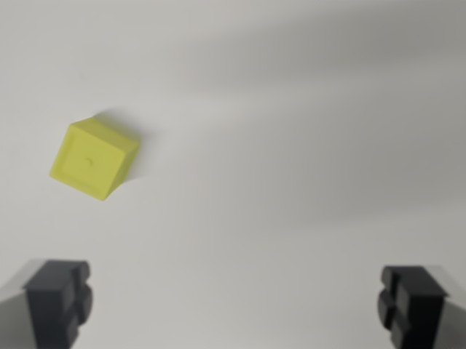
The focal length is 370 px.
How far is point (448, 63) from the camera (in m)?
0.37
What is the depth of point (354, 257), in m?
0.42
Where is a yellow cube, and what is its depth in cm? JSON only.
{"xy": [96, 155], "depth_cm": 33.7}
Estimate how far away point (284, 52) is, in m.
0.36
